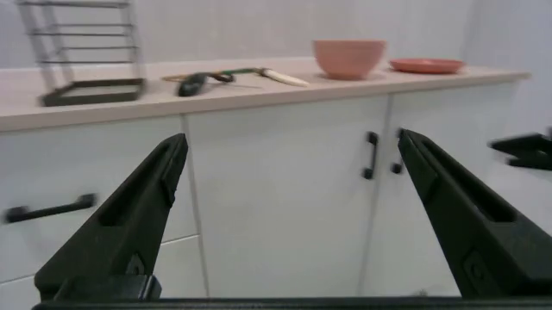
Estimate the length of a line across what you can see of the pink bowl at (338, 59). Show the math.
Physical size ≈ 12.5 cm
Edge pixels: (316, 59), (379, 59)
Size in the image = 379 - 316 = 63 px
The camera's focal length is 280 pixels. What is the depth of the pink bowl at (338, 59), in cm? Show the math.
Distance from the camera = focal length · physical size / size in the image = 280 · 12.5 / 63 = 55.6 cm
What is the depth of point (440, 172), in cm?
10.2
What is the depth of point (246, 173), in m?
0.492
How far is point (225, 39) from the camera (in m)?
0.892
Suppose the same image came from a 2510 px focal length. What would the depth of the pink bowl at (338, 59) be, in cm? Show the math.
Distance from the camera = focal length · physical size / size in the image = 2510 · 12.5 / 63 = 498.0 cm
